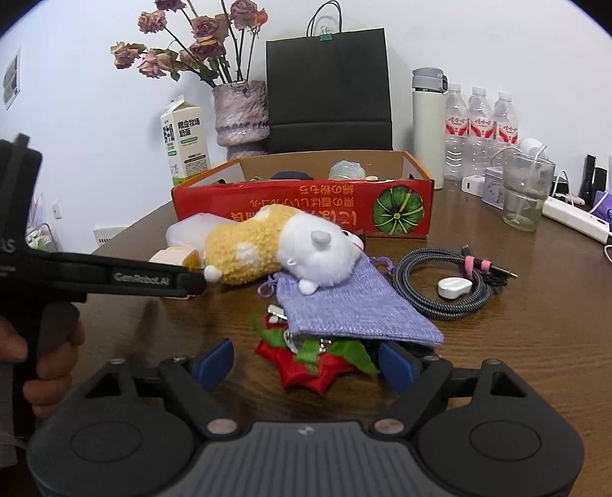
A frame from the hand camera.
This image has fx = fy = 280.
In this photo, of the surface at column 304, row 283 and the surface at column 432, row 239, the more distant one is the surface at column 432, row 239.
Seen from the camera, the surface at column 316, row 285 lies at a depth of 223 mm.
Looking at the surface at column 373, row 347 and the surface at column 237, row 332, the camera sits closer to the surface at column 373, row 347.
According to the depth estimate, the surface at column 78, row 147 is 804 mm from the camera.
